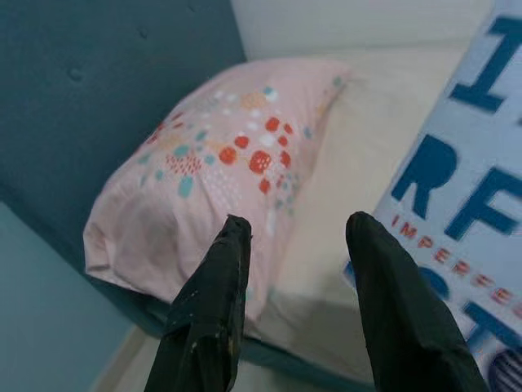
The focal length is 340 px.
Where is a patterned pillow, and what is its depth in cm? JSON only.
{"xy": [234, 150], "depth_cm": 55.0}
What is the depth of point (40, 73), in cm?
55.6
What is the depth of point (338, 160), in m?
0.671
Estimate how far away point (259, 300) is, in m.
0.483
